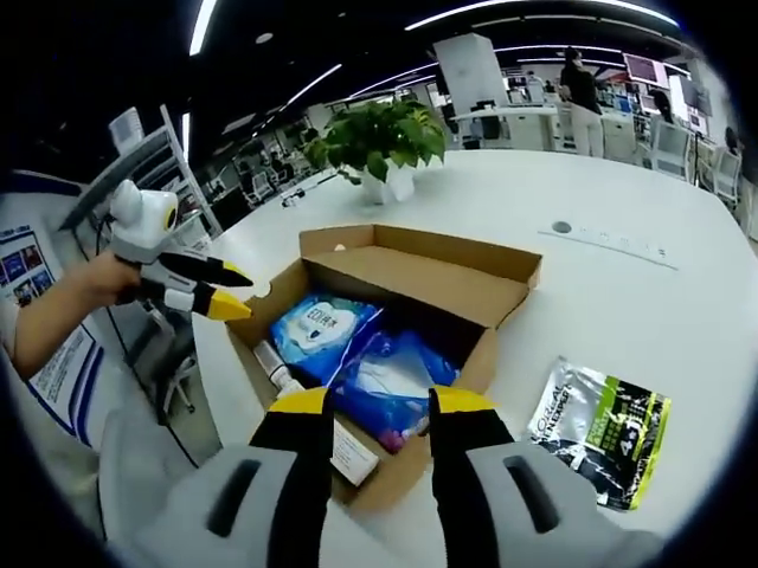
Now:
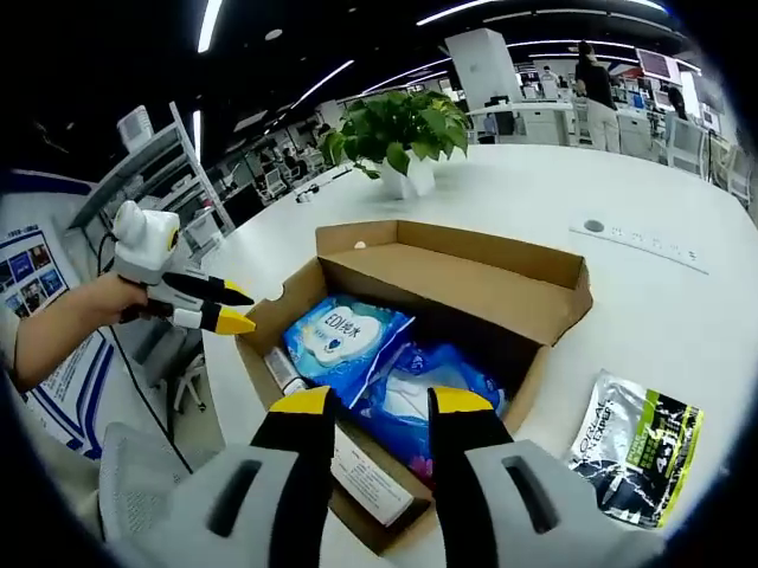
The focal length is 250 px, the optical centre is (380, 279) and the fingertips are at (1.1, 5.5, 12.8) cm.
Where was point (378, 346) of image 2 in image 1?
[351, 334]
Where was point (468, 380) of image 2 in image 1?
[427, 361]
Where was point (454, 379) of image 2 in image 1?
[415, 360]
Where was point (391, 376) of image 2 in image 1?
[363, 361]
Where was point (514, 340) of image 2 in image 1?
[463, 324]
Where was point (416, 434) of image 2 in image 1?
[384, 407]
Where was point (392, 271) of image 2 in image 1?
[367, 270]
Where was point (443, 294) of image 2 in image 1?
[406, 288]
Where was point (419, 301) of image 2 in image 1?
[386, 294]
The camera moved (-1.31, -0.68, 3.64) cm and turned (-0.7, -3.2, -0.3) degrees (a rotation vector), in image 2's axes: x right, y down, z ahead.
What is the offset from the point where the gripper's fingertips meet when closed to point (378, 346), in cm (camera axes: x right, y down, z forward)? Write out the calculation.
Same point in image 1: (351, 334)
Lens distortion: small
Corrected for the turn = (351, 334) rotated by (0.7, 3.2, 0.3) degrees = (365, 330)
Disparity in y = 330 - 346 = -16 px
Pixels from centre = 330 - 279 = 51 px
Depth = (focal length * move down - pixels from centre * move ahead) / disparity = (250 * (-0.68) - 51 * 3.64) / (-16) = (-170 - 185.64) / (-16) = -355.64 / (-16) = 22.2 cm
Right of the camera: about -0.2 cm
Down from the camera: about 6.1 cm
Offset = (right, down, depth) - fingertips = (-0.2, 6.1, 22.2) - (1.1, 5.5, 12.8) = (-1.3, 0.6, 9.4) cm
Between the fingers? no
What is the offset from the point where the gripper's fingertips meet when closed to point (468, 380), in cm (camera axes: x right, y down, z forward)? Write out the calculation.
Same point in image 1: (427, 361)
Lens distortion: too large to triangulate
Depth by eye: about 16.0 cm
Right of the camera: about 6.3 cm
Down from the camera: about 7.2 cm
Offset = (right, down, depth) - fingertips = (6.3, 7.2, 16.0) - (1.1, 5.5, 12.8) = (5.2, 1.7, 3.2) cm
Between the fingers? no
